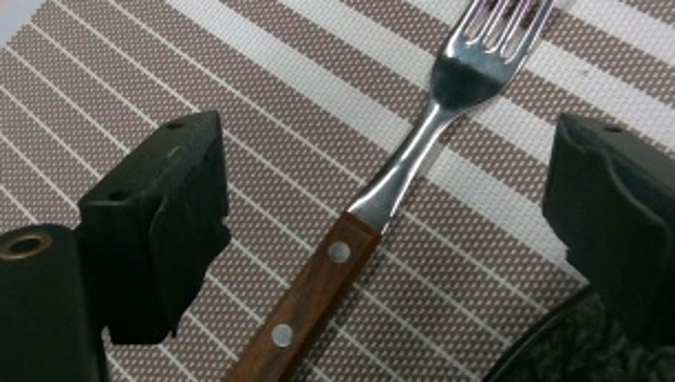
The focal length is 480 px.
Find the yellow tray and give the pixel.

I don't see a yellow tray.

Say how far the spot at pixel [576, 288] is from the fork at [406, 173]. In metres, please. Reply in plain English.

Looks like 0.057 meters.

